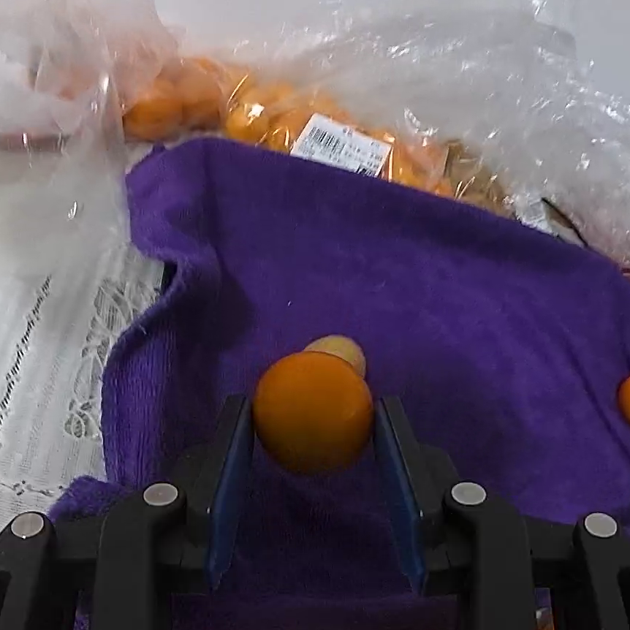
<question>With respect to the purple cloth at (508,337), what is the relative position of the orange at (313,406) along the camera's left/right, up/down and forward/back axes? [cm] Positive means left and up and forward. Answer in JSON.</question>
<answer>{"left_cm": 11.3, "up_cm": -0.4, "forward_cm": -13.2}</answer>
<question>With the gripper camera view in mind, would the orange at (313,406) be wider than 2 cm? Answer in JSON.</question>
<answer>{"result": true}</answer>
